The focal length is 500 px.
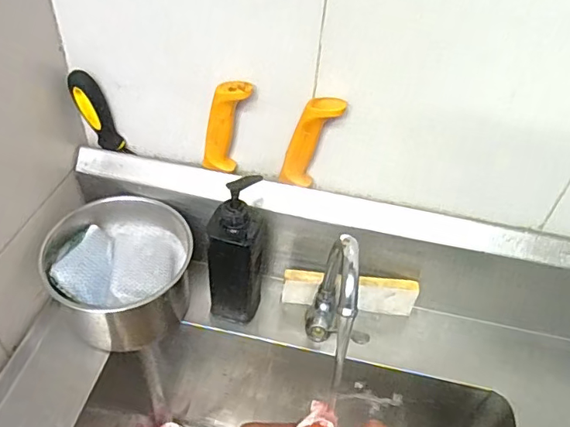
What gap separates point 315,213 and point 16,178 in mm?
360

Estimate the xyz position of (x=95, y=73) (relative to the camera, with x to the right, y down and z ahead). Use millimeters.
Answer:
(-230, -170, 612)

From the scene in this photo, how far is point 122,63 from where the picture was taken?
0.602 meters

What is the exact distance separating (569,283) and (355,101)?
41.6 cm

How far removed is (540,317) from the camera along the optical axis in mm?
731

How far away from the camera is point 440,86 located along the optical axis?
0.533 metres

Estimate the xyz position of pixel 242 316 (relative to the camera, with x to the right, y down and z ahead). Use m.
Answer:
(-0.057, 0.140, 0.683)

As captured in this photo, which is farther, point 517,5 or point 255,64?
point 255,64

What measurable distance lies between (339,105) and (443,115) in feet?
0.388

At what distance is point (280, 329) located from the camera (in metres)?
0.708

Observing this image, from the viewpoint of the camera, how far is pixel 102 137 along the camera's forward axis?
0.667 metres

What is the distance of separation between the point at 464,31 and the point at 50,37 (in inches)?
17.57

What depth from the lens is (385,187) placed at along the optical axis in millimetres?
635

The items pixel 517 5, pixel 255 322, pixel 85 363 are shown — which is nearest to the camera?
pixel 517 5

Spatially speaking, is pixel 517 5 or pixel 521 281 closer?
pixel 517 5

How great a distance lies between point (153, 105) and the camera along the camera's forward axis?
0.632m

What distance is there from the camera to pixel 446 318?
0.696m

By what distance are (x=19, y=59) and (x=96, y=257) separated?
0.244 metres

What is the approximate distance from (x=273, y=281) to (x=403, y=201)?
214 millimetres

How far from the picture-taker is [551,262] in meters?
0.613

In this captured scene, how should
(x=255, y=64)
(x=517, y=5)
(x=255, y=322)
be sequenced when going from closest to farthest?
(x=517, y=5)
(x=255, y=64)
(x=255, y=322)

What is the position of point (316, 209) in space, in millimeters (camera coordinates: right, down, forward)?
(42, -6, 665)

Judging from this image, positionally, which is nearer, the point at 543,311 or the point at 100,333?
the point at 100,333
